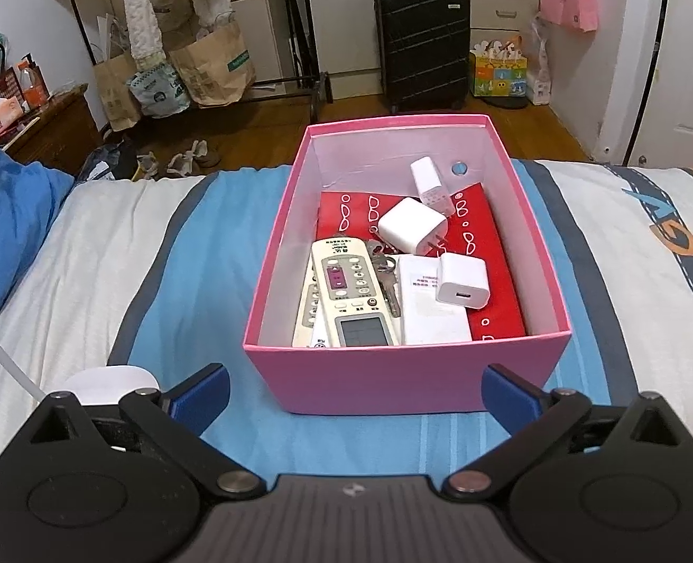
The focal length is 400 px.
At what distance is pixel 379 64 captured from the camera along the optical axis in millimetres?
1522

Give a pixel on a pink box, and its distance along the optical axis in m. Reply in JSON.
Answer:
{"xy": [400, 372], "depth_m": 0.239}

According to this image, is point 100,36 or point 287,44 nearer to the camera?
point 100,36

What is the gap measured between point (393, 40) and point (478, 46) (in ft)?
1.50

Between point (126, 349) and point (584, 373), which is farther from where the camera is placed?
point (126, 349)

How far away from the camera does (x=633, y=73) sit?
36.47 inches

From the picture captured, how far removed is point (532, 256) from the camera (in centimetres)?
27.9

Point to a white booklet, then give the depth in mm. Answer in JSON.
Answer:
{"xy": [431, 312], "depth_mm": 318}

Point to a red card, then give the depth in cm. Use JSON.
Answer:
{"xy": [498, 286], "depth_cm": 33.1}

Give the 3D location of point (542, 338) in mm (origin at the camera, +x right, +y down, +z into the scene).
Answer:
(112, 33, 205)

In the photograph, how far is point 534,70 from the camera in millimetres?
1434

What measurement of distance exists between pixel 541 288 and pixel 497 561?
25.0 cm

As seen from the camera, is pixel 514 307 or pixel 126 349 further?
pixel 126 349

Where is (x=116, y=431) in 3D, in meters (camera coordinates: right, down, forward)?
(-0.056, 0.037, 0.080)

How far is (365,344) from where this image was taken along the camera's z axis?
300mm

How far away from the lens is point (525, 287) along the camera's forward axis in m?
0.30

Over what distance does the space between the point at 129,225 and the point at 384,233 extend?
0.37 meters

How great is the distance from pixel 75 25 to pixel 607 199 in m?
1.91

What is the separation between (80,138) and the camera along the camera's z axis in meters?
0.94

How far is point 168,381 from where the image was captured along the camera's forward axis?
0.34 meters
